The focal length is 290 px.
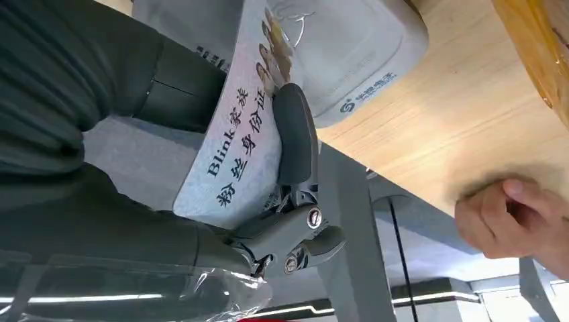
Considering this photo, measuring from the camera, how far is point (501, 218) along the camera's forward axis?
1.078ft

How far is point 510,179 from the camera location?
31.9 cm

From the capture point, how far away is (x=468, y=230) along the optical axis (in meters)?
0.369

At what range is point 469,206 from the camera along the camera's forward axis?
36.5 centimetres

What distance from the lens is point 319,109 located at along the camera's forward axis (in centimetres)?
16.7

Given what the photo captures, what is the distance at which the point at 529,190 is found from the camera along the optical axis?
31.4cm

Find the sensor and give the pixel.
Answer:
[335, 50]

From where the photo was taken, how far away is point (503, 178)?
1.125ft

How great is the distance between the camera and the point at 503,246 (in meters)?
0.345
